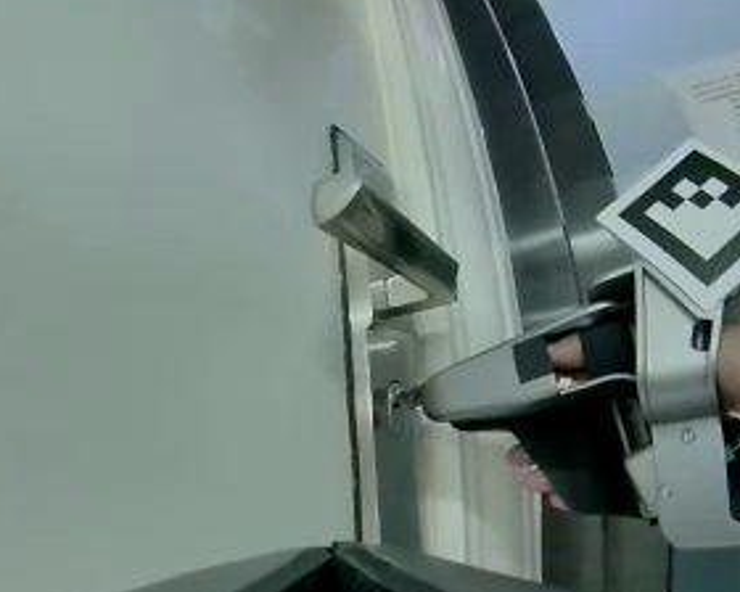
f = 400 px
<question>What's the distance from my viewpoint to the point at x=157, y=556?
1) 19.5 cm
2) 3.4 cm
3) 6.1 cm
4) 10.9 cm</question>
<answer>4</answer>
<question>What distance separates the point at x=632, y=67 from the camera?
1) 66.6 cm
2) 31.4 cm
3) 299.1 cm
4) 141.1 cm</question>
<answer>1</answer>
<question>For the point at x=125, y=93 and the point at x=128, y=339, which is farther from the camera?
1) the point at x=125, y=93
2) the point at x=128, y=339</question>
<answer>1</answer>
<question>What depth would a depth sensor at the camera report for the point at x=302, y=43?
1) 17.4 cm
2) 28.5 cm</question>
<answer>2</answer>
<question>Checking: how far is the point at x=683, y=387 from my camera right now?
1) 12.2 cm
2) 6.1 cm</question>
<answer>1</answer>
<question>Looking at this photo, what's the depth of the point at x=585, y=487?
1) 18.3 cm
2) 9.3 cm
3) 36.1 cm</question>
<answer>1</answer>
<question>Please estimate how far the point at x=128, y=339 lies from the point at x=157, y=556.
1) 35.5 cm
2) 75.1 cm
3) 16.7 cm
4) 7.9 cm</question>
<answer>4</answer>
